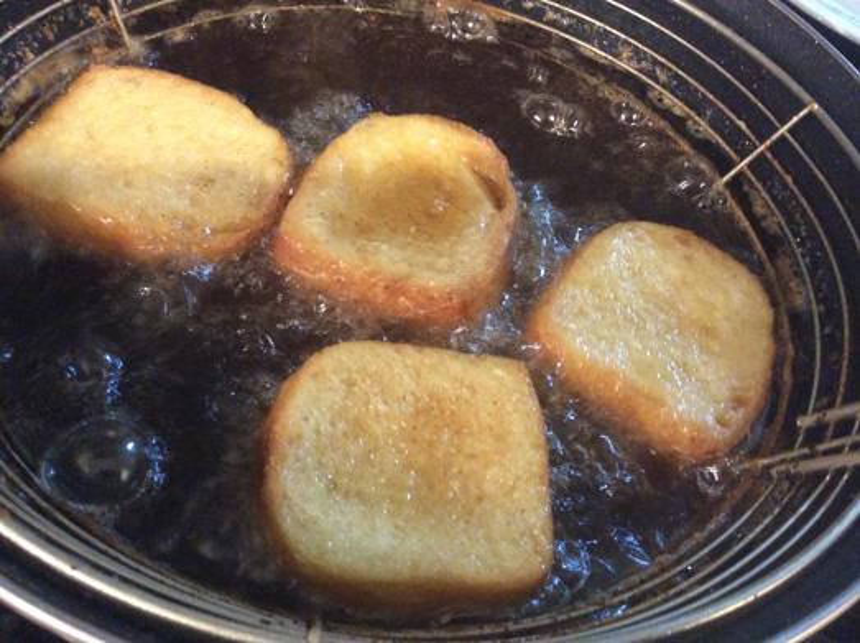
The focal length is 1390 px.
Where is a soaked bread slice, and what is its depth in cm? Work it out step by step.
Position in the image: (411, 477)
Opposite edges: (270, 415), (550, 543)
Apparent size = √((550 − 270)² + (543 − 415)²) = 308 px
Physical size ≈ 10.3 cm
Distance from the camera = focal length × physical size / apparent size = 1390 × 10.3 / 308 = 46.5 cm
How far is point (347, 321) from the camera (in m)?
0.514
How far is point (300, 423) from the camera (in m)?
0.467
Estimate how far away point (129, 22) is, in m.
0.591
